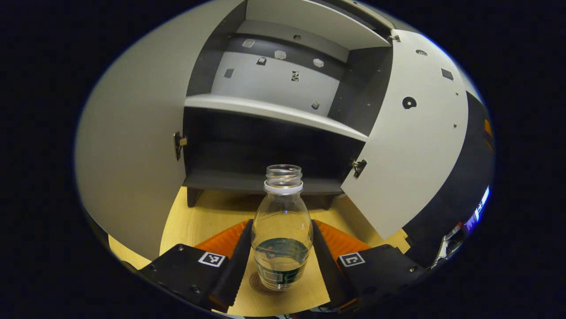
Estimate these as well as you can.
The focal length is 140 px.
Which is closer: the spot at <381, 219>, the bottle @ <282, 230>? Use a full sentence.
Of the spot at <381, 219> and the bottle @ <282, 230>, the one in front from the camera's view is the bottle @ <282, 230>.
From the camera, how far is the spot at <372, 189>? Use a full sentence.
From the lens, the spot at <372, 189> is about 286 millimetres away.
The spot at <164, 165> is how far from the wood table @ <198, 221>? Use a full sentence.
Between the wood table @ <198, 221> and the spot at <164, 165>, the distance is 217 millimetres.
